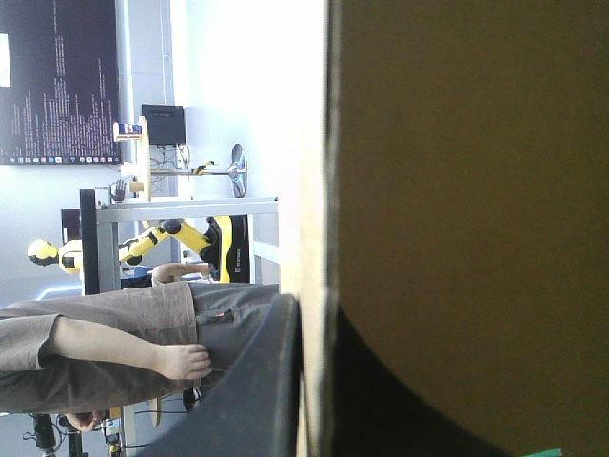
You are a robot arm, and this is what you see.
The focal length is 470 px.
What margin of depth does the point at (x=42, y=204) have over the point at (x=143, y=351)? approx. 3.38 m
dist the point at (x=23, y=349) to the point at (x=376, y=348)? approx. 1.11 m
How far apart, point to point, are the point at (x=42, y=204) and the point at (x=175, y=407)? approx. 2.24 m
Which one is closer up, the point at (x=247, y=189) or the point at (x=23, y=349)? the point at (x=23, y=349)
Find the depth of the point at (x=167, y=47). approx. 4.92 m
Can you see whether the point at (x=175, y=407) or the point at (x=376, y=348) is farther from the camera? the point at (x=175, y=407)
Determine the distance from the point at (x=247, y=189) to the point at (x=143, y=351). approx. 2.67 m
